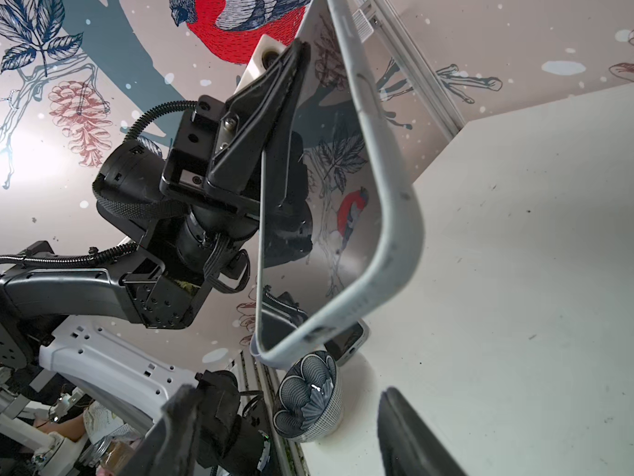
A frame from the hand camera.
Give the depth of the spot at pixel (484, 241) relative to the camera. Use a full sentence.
The camera's distance to the spot at pixel (484, 241) comes out to 0.484 m.
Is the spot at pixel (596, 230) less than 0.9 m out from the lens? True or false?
true
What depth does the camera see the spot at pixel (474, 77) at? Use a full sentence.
The distance between the lens and the spot at pixel (474, 77) is 0.711 m.
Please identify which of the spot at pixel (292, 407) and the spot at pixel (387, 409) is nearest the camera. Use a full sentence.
In the comparison between the spot at pixel (292, 407) and the spot at pixel (387, 409), the closer to the camera is the spot at pixel (387, 409).
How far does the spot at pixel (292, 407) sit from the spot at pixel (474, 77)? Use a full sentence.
The spot at pixel (474, 77) and the spot at pixel (292, 407) are 0.726 m apart.
